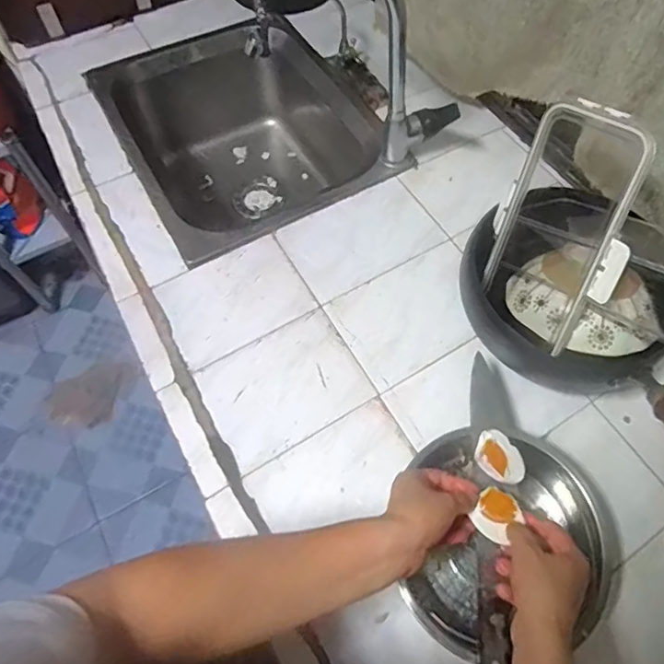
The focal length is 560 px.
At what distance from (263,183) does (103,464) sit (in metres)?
0.773

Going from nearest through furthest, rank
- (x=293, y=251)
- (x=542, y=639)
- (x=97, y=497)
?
(x=542, y=639) < (x=293, y=251) < (x=97, y=497)

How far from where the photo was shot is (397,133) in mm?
817

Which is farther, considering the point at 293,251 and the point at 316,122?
the point at 316,122

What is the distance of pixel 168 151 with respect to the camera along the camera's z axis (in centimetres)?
111.4

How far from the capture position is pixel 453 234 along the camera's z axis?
2.678 feet

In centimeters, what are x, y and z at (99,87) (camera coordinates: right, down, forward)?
(-41.4, -43.8, 98.6)

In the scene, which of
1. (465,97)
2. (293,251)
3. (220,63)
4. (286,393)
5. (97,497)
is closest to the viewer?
(286,393)

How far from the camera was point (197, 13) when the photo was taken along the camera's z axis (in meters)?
1.087

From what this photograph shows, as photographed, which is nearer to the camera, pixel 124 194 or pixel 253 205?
pixel 124 194

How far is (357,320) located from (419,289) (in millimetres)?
100

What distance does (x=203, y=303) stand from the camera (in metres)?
0.779

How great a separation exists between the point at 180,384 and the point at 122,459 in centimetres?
77.5

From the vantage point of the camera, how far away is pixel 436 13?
83.1 cm

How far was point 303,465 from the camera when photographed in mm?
680

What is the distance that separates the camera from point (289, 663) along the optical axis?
0.572 meters

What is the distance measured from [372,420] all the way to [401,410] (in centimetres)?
3.7

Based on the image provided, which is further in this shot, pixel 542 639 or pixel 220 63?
pixel 220 63

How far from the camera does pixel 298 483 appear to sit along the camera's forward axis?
670 millimetres

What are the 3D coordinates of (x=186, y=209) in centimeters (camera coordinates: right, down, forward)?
(-28.2, -24.3, 109.5)

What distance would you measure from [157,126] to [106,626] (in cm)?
97.4

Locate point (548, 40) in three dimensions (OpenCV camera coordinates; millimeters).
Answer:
(306, -413, 729)

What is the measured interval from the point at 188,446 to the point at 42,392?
0.980 meters
